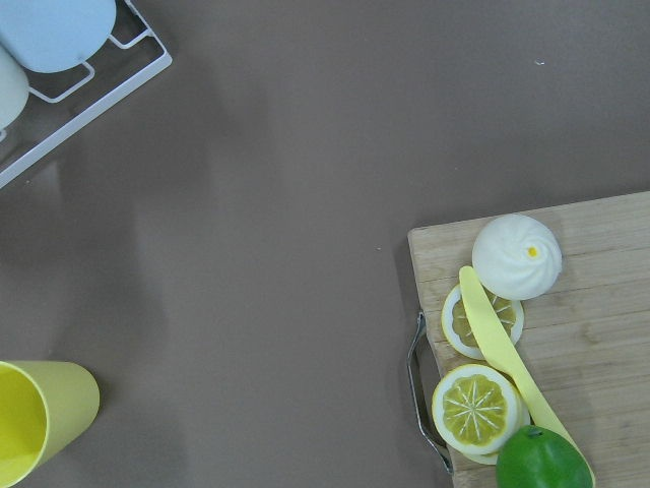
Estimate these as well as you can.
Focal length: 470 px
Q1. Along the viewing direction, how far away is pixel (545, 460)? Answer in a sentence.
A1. Pixel (545, 460) sits 11.0 inches from the camera.

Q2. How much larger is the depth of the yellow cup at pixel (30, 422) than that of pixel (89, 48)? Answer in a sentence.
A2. The additional distance from the camera to the yellow cup at pixel (30, 422), beyond pixel (89, 48), is 2.2 inches.

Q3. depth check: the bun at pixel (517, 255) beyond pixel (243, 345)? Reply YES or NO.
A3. NO

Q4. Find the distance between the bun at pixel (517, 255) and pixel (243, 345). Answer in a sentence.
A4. The vector from the bun at pixel (517, 255) to pixel (243, 345) has a length of 8.1 inches.

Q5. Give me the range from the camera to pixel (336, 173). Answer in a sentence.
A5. The estimated depth of pixel (336, 173) from the camera is 14.8 inches.

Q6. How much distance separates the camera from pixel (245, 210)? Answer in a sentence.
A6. Along the camera's viewing axis, pixel (245, 210) is 14.7 inches out.

